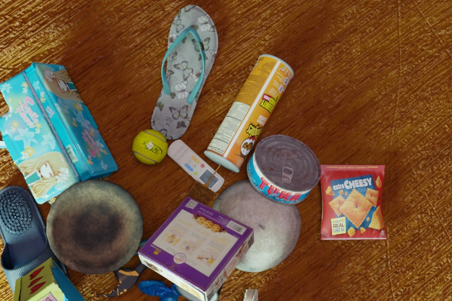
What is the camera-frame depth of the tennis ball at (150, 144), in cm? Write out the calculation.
Opposite edges: (132, 146), (168, 146)
Real span across the view ≈ 6.7 cm
Span in pixels = 168 - 132 = 36 px
Focal length ≈ 500 px
Depth = focal length · real span / span in pixels = 500 · 6.7 / 36 = 93.1 cm
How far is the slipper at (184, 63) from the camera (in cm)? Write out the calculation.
Opposite edges: (200, 7), (169, 139)
Real span across the view ≈ 25.9 cm
Span in pixels = √((200 - 169)² + (139 - 7)²) = 136 px
Depth = focal length · real span / span in pixels = 500 · 25.9 / 136 = 95.2 cm
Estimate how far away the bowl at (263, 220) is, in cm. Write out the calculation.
Opposite edges: (239, 180), (273, 267)
Real span across the view ≈ 17.3 cm
Span in pixels = √((273 - 239)² + (267 - 180)²) = 93 px
Depth = focal length · real span / span in pixels = 500 · 17.3 / 93 = 93.0 cm
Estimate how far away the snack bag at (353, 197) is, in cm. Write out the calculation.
Opposite edges: (353, 165), (353, 239)
Real span across the view ≈ 14.3 cm
Span in pixels = 239 - 165 = 74 px
Depth = focal length · real span / span in pixels = 500 · 14.3 / 74 = 96.6 cm
